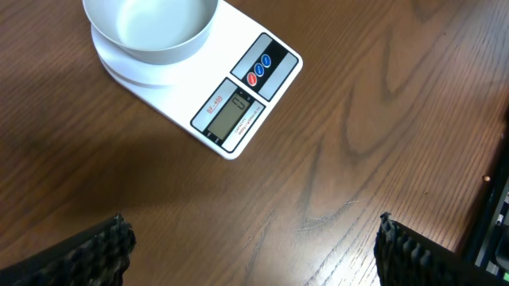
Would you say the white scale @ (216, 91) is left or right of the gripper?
Left.
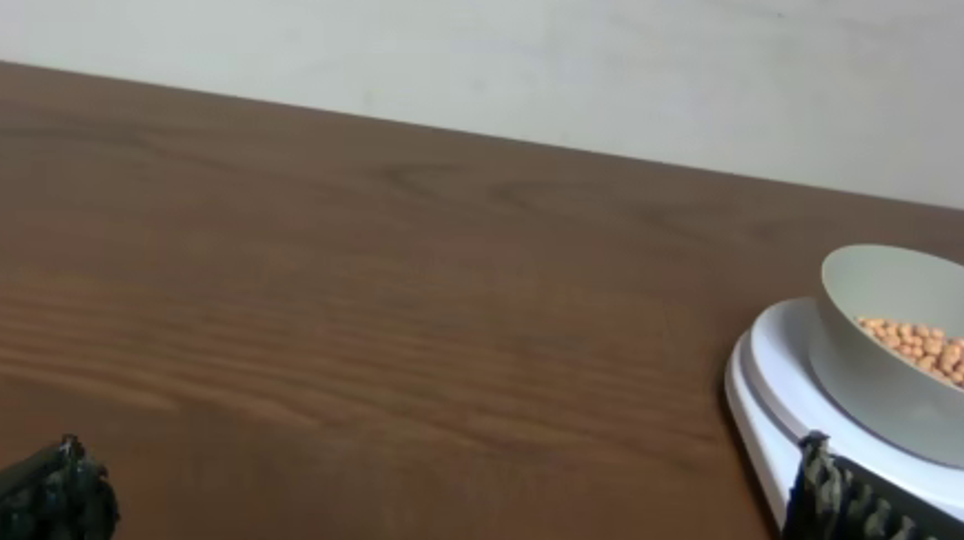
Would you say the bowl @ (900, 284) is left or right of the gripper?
Right.
